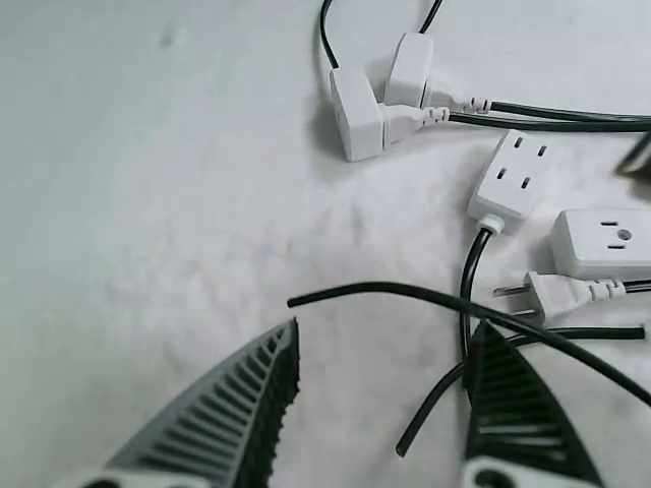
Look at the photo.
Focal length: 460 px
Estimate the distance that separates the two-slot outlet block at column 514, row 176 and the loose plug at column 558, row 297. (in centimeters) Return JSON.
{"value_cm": 6.1}
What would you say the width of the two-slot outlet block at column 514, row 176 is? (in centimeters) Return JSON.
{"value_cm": 2.8}
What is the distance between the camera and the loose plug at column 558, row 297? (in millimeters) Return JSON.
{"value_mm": 198}
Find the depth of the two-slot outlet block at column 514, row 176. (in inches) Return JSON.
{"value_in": 8.7}
